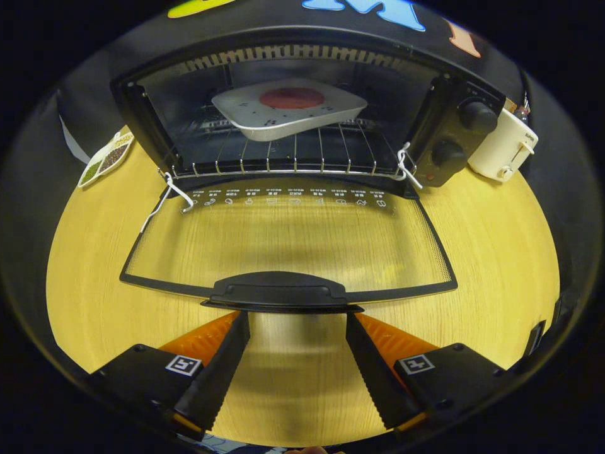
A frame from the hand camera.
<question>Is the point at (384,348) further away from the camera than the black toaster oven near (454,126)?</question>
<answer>No.</answer>
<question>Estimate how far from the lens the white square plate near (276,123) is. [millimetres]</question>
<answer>It's 166 millimetres away.</answer>
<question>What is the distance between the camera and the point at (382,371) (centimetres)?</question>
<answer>Somewhere near 6.6 centimetres.</answer>
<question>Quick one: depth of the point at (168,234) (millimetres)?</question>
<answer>Its depth is about 180 millimetres.</answer>
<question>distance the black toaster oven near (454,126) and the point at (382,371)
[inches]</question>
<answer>Around 8.5 inches.</answer>
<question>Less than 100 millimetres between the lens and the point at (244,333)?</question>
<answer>No.</answer>
